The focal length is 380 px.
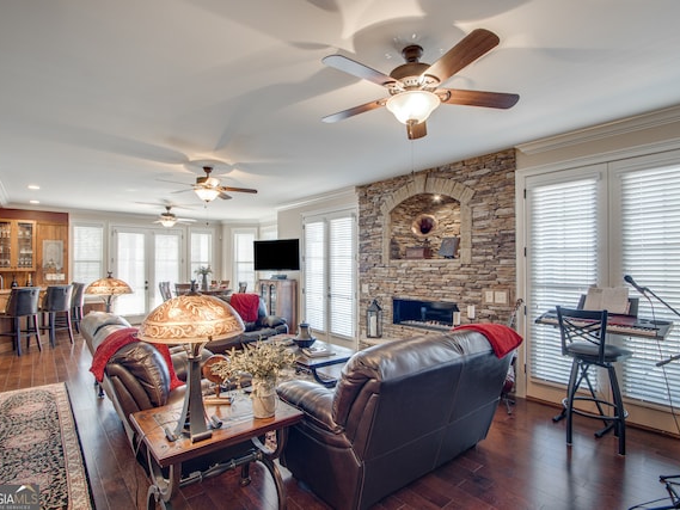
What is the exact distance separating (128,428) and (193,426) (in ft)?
3.18

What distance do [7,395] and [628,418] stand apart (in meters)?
6.17

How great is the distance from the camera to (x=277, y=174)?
5.24 metres

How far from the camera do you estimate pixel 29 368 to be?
16.7 ft

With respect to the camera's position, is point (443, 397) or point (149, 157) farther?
point (149, 157)

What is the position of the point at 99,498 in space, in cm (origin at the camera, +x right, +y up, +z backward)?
(-149, -151, -234)

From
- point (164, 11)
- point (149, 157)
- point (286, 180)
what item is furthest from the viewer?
point (286, 180)

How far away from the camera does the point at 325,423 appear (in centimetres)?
209

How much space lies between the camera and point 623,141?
133 inches

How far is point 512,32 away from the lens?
2.04 meters

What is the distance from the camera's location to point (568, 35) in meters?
2.07

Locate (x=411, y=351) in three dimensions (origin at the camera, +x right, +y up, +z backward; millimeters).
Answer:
(390, -526, -2034)

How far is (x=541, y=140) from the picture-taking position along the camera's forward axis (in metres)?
3.78

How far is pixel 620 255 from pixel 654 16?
2.11m

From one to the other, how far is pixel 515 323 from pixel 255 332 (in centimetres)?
358

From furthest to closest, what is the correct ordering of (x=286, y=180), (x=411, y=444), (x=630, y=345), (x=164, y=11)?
1. (x=286, y=180)
2. (x=630, y=345)
3. (x=411, y=444)
4. (x=164, y=11)

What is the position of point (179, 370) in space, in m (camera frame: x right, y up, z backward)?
(-1.35, -0.97, -3.17)

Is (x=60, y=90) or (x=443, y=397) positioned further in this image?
(x=60, y=90)

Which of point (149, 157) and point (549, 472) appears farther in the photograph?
point (149, 157)

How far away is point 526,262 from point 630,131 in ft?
4.85

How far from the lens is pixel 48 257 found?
7787 mm

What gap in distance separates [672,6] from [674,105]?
5.24 feet

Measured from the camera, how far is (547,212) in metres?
3.85
